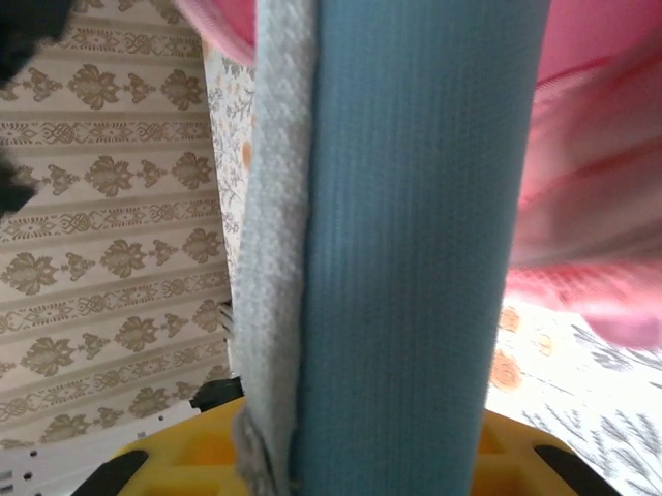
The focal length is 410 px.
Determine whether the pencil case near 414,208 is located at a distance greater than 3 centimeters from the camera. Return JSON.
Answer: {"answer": true}
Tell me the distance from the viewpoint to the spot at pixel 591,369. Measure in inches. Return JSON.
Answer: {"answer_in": 8.6}
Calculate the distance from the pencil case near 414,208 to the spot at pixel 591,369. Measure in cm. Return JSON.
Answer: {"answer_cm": 22.3}
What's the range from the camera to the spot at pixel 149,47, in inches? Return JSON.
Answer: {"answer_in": 26.4}
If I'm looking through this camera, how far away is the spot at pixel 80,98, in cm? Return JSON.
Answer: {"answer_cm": 62.8}
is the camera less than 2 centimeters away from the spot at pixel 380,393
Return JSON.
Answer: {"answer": false}
